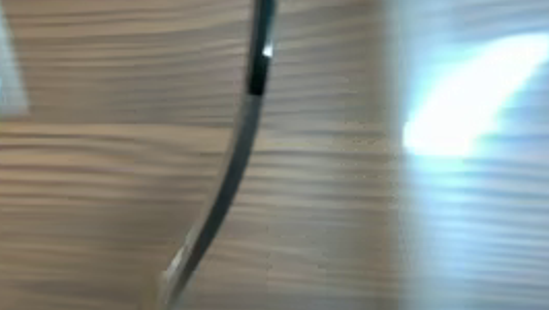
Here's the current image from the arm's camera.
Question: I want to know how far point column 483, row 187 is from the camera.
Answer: 0.293 m

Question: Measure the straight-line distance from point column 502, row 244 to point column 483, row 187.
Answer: 0.024 m

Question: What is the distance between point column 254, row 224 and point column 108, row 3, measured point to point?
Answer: 0.118 m

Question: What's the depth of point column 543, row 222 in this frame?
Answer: 0.293 m

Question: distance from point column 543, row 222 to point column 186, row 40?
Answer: 0.162 m

